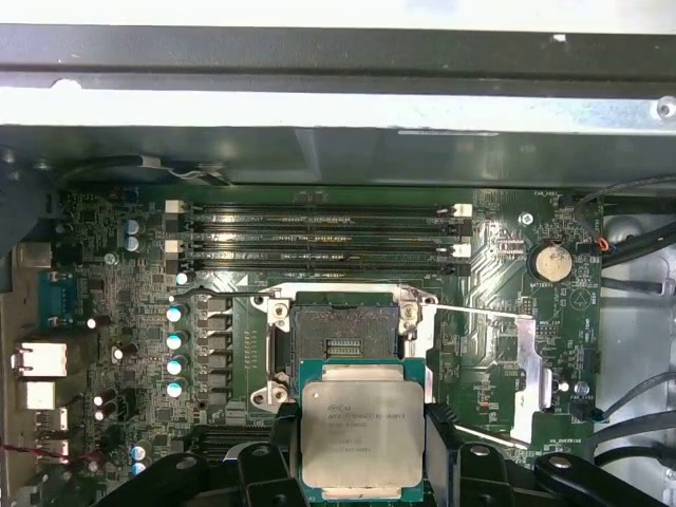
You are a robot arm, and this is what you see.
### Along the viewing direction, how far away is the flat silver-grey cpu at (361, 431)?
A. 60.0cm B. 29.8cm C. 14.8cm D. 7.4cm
C

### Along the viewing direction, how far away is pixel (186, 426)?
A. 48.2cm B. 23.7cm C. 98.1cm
B

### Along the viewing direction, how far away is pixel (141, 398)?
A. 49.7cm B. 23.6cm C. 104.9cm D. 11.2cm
B

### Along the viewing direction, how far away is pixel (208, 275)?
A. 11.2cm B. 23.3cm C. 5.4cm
B

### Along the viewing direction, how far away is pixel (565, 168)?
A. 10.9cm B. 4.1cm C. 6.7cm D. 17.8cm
D

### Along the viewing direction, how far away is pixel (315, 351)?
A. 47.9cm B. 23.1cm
B

